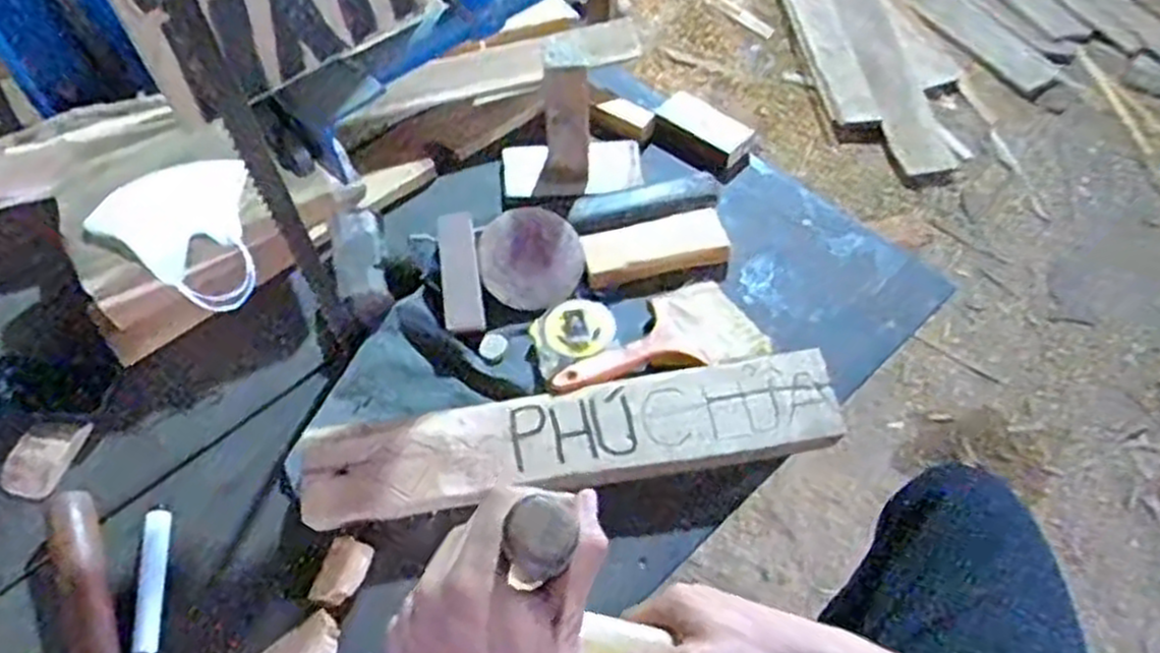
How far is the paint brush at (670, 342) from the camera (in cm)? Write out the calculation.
Opposite edges: (549, 383), (771, 341)
Real size across the line of sight ~ 18.4 cm
Size in the image = sqrt((771 - 549)**2 + (383 - 341)**2) = 226 px
Focal length ~ 800 px
Distance from the camera = focal length * real size / size in the image = 800 * 18.4 / 226 = 65.1 cm
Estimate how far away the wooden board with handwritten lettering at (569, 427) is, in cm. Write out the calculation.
Opposite edges: (299, 484), (834, 396)
Real size across the line of sight ~ 40.5 cm
Size in the image = sqrt((834 - 299)**2 + (484 - 396)**2) = 542 px
Distance from the camera = focal length * real size / size in the image = 800 * 40.5 / 542 = 59.8 cm
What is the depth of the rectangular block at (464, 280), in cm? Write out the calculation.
Opposite edges: (452, 213), (467, 333)
Real size across the line of sight ~ 10.1 cm
Size in the image = sqrt((467 - 452)**2 + (333 - 213)**2) = 121 px
Distance from the camera = focal length * real size / size in the image = 800 * 10.1 / 121 = 66.8 cm
